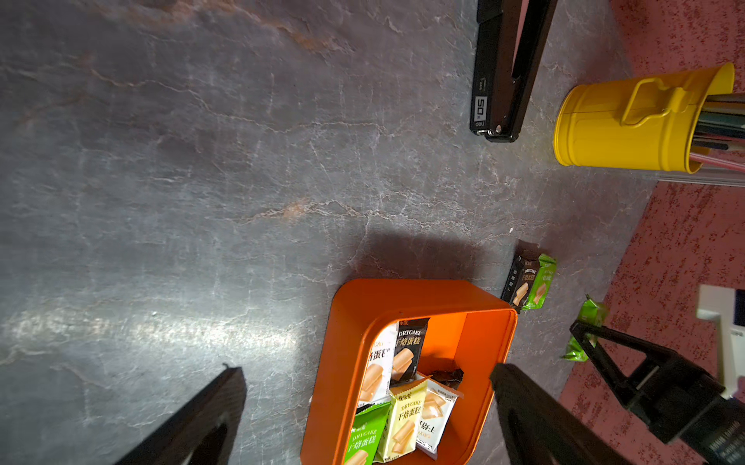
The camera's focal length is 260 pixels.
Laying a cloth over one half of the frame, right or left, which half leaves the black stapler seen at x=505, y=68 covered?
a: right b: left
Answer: a
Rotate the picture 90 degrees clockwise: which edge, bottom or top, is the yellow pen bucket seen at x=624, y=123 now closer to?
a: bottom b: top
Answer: a
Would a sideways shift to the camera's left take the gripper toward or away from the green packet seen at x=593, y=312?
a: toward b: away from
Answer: b
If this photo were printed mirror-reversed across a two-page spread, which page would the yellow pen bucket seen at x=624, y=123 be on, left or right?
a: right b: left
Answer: b
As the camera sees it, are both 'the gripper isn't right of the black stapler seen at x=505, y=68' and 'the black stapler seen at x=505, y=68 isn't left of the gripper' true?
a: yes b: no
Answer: a
